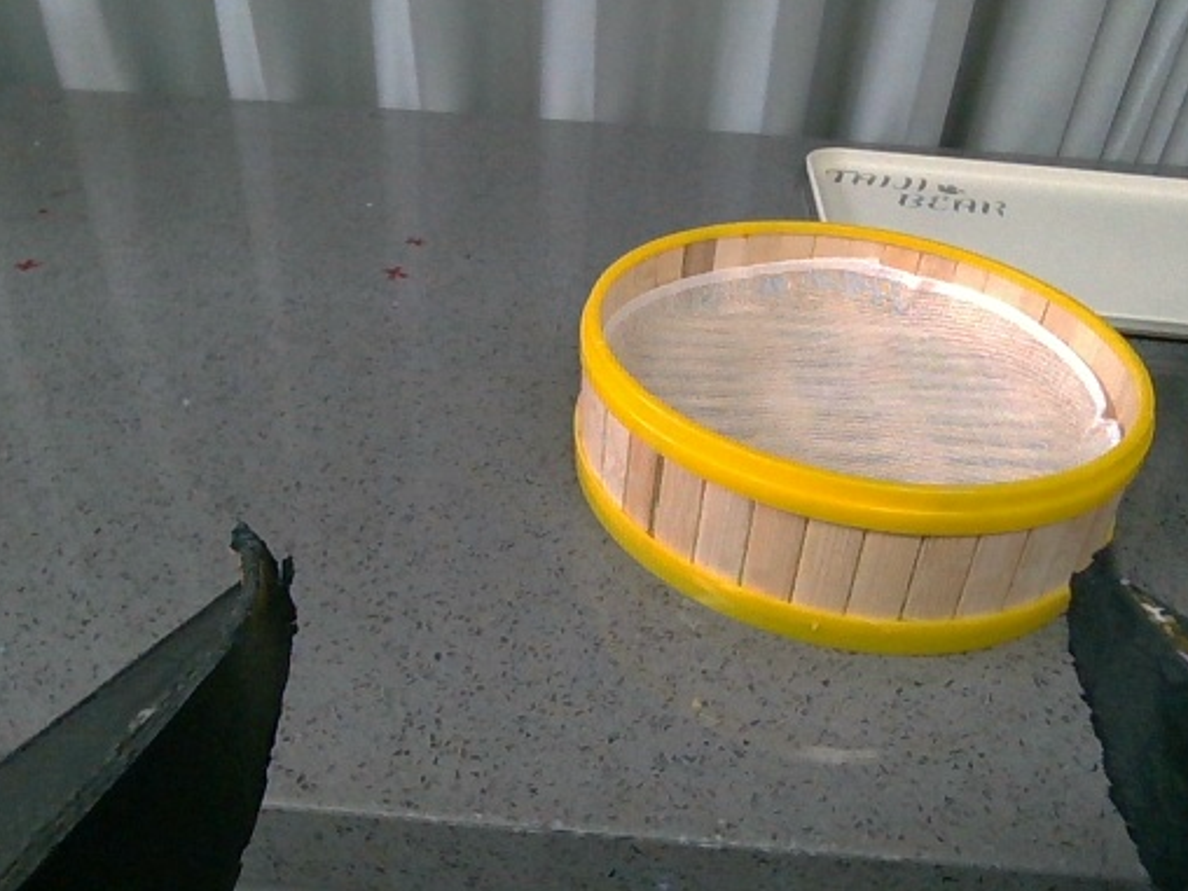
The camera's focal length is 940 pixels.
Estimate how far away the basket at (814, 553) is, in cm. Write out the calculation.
Physical size ≈ 18.4 cm
Opposite edges: (583, 373), (1118, 499)
Size in pixels = √((1118 − 583)² + (499 − 373)²) = 550 px
Distance = focal length × physical size / size in pixels = 940 × 18.4 / 550 = 31.4 cm
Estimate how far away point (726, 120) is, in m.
0.812
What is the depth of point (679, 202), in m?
0.666
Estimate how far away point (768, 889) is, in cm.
25.6
